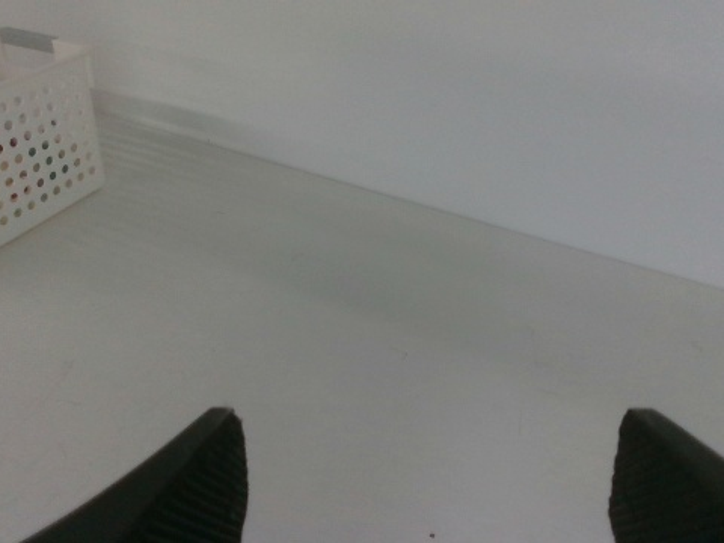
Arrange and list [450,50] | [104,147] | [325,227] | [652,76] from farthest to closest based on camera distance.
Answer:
[104,147] → [325,227] → [450,50] → [652,76]

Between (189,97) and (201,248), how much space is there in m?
0.255

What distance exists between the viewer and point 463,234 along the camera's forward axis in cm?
65.2

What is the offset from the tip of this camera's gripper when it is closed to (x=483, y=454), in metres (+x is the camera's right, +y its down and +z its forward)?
(0.066, 0.088, 0.323)

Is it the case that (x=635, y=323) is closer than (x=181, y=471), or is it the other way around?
(x=181, y=471)

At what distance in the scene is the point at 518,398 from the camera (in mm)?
480

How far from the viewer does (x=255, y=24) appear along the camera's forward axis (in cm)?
70.0

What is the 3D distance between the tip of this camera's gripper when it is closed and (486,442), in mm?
348

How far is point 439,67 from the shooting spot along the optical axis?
616 mm

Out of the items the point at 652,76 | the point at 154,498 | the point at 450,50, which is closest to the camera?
the point at 154,498

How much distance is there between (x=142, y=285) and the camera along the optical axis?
23.21 inches

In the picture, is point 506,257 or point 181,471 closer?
point 181,471

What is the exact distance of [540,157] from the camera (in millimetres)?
609

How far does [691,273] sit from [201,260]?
1.424 ft

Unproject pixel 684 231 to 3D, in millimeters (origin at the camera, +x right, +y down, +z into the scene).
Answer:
(276, -34, 574)

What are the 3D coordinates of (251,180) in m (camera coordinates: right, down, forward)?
(-0.118, -0.098, 0.739)

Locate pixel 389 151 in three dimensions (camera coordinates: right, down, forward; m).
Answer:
(0.028, -0.122, 0.692)

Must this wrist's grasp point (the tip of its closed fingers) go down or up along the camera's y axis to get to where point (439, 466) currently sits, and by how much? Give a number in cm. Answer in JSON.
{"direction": "down", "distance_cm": 9.3}

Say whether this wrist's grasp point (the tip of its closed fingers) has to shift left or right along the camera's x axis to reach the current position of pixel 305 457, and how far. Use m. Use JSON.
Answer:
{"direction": "left", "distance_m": 0.049}

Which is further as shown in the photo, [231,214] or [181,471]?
[231,214]

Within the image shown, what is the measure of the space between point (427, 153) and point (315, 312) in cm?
21.3

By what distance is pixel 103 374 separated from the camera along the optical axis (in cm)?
50.7

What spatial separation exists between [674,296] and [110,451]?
456 millimetres

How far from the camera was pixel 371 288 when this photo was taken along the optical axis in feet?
1.917

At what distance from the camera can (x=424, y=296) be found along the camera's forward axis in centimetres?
57.5

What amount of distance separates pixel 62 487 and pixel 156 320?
155mm

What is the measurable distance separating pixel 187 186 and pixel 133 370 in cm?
26.9
